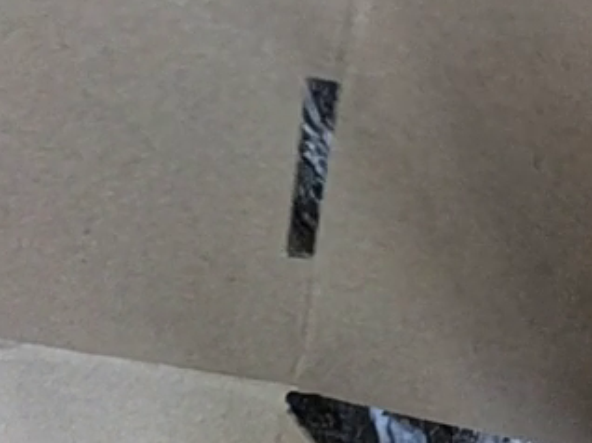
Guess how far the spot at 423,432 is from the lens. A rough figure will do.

17 centimeters

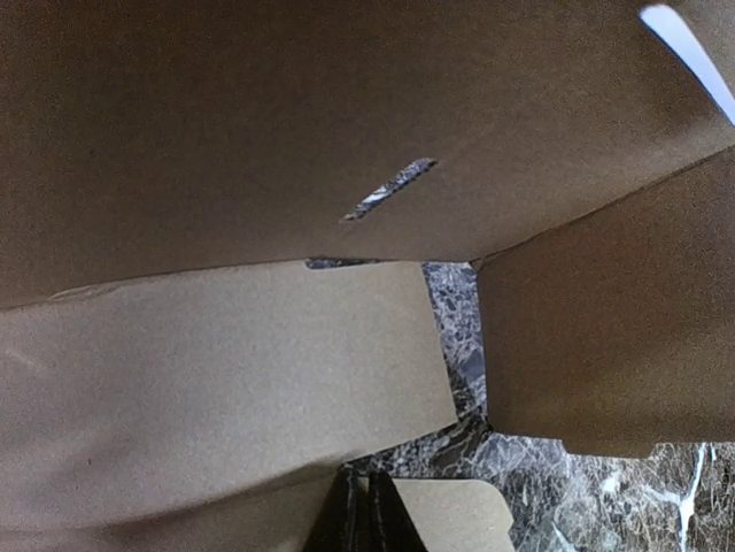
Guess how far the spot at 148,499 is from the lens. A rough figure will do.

8 centimeters

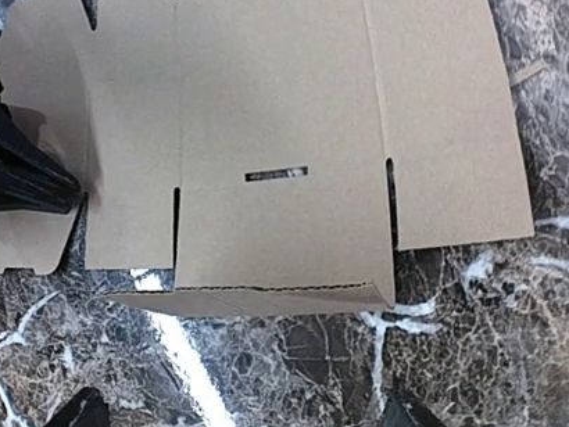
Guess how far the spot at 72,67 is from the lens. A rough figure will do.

26 centimeters

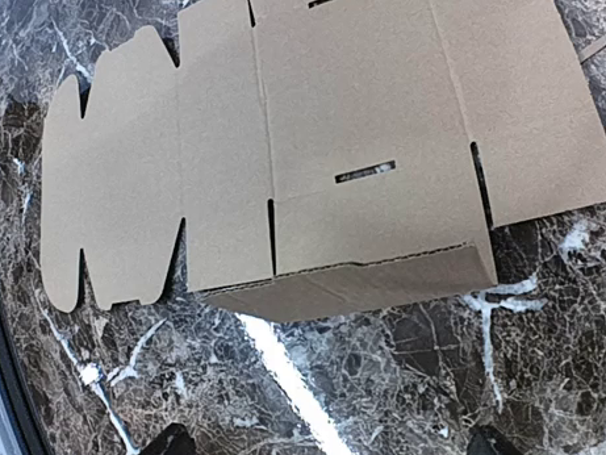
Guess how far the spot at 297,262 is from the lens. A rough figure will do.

22 centimeters

